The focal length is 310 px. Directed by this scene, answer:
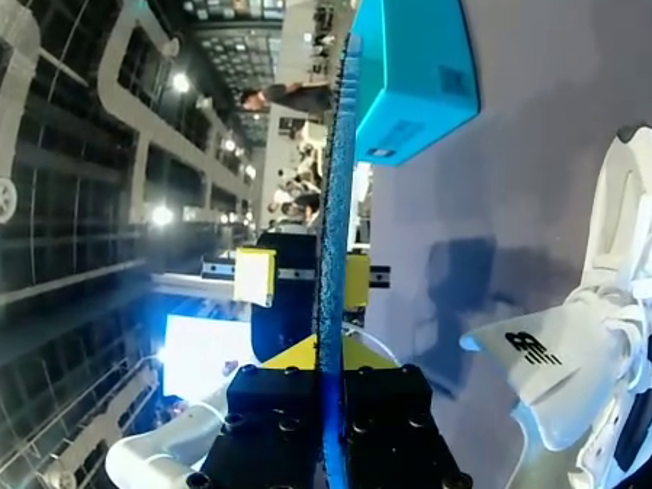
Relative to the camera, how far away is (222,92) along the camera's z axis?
7474 mm

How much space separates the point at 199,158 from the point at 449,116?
836.7cm

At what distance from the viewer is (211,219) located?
25.017 ft

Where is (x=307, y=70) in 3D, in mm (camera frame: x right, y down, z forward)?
(-469, -4160, 6465)

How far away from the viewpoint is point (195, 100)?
7200mm

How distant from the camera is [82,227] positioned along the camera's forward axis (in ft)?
14.753

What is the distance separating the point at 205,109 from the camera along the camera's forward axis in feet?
23.903

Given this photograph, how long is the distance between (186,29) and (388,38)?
873.6cm

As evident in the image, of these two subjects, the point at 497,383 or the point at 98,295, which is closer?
the point at 497,383

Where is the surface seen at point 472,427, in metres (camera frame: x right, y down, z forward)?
(0.196, 0.253, 0.327)

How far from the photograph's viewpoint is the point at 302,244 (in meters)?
0.234

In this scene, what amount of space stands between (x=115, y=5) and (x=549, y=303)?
760.7cm

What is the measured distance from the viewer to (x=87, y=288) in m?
4.730

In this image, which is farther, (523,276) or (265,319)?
(523,276)

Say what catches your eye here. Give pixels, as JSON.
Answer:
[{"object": "white shoe", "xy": [632, 318]}]

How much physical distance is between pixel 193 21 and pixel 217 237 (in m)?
5.956

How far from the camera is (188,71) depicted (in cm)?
662.6

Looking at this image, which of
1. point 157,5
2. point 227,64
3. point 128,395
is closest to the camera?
point 157,5
